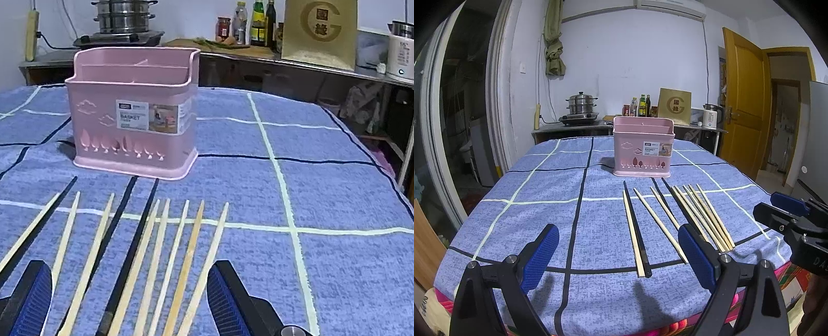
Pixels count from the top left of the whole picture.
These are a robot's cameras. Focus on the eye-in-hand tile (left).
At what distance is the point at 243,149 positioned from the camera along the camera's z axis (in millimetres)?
479

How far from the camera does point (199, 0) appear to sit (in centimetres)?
160.5

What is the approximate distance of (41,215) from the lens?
11.98 inches

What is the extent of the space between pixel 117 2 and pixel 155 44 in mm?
267

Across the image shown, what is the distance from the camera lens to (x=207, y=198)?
35.4cm

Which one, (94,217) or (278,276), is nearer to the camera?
(278,276)

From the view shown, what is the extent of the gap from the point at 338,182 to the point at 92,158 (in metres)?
0.307

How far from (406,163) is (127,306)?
1.480 metres

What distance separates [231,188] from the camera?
375 mm

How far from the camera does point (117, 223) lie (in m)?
0.309

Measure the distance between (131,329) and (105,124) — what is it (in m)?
0.247

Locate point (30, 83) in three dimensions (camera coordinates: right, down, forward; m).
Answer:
(-0.802, -0.409, 1.413)

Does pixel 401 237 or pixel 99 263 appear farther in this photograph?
pixel 401 237

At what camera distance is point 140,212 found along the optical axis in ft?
1.074

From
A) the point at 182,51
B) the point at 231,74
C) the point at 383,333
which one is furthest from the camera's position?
the point at 231,74

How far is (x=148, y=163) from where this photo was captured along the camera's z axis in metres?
0.392

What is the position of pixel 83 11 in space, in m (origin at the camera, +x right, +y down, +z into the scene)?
(-0.641, -0.885, 1.678)
